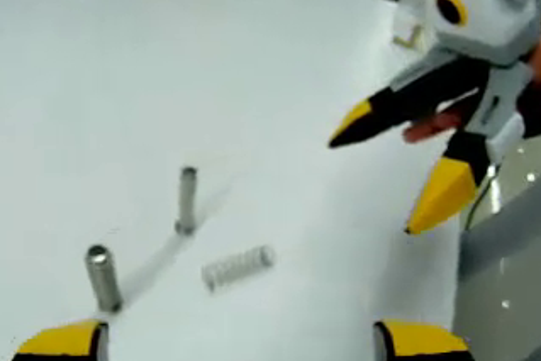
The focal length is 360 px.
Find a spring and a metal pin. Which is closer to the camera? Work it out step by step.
Spring: at (236, 266), depth ~ 25.0 cm
Metal pin: at (100, 260), depth ~ 17.3 cm
Comparison: 17.3 < 25.0
Closer to the camera: metal pin
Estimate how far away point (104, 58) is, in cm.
49.3
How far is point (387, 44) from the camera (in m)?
0.779
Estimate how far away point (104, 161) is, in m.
0.317
